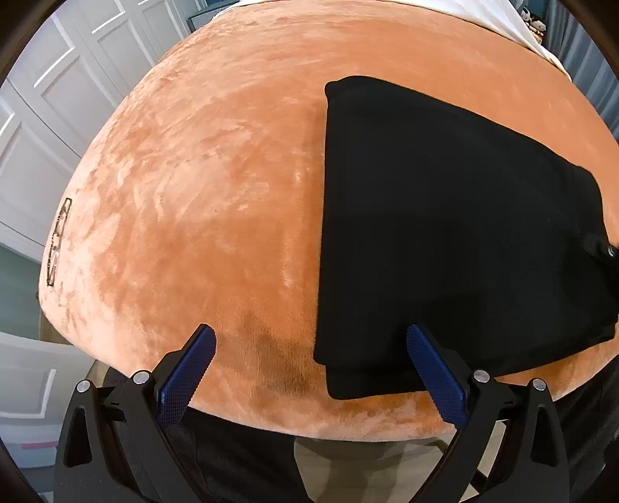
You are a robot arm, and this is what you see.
How much distance separates the camera from the orange plush bed cover at pixel 193,193? ~18.5 cm
Please estimate how far the spot at pixel 194,84 lies from the orange plush bed cover at pixel 193,193. ~24.7 cm
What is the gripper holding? Nothing; its jaws are open
How far does the black pants at pixel 444,213 sit from the spot at pixel 378,359? ~11.3 cm
Report the depth value at the black pants at pixel 444,213. ~15.5 cm
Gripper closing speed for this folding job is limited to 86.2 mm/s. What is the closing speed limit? The gripper closing speed is limited to 86.2 mm/s.
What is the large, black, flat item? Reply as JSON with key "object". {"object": "folded black cloth"}
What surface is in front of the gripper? It is a wide, soft surface with a plush orange cover.
